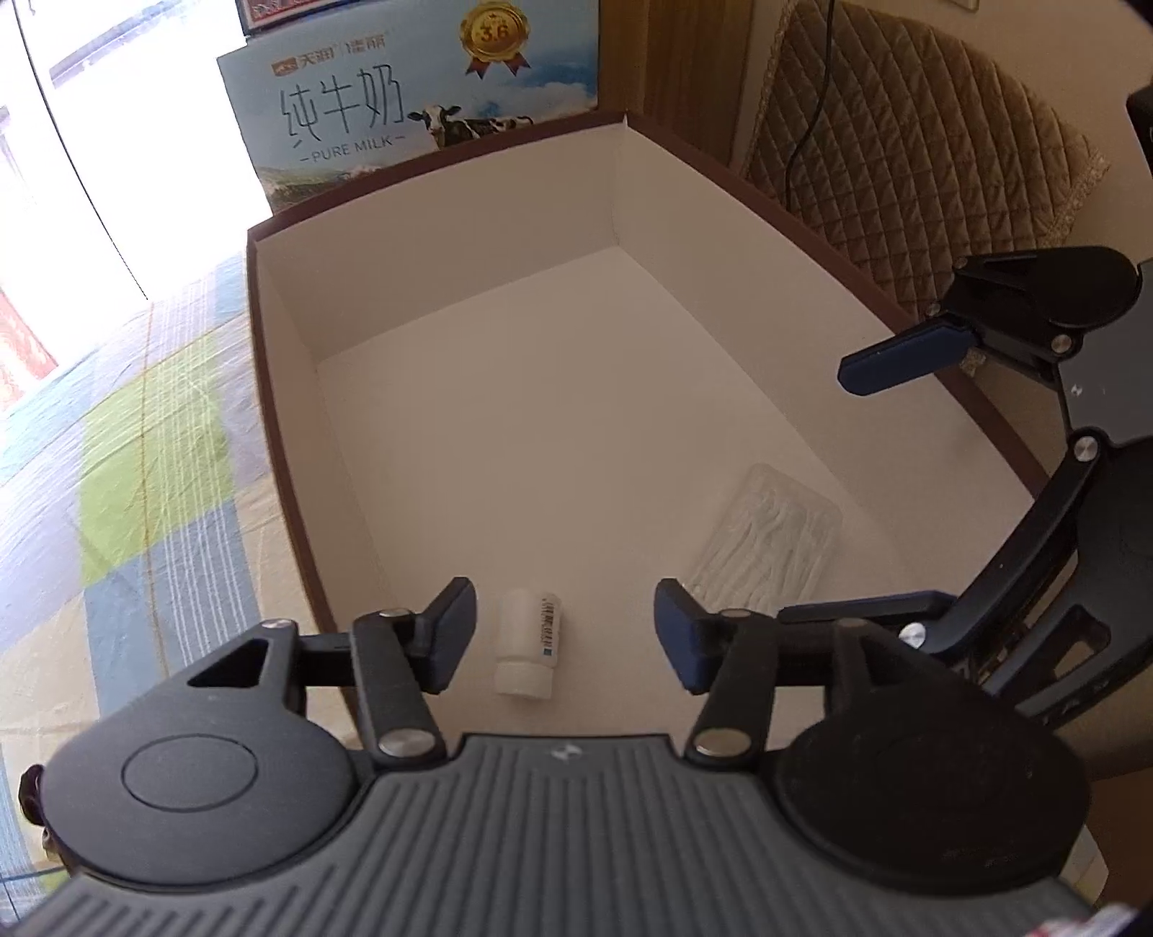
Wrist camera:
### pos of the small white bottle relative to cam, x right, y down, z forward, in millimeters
[-15, 76, 214]

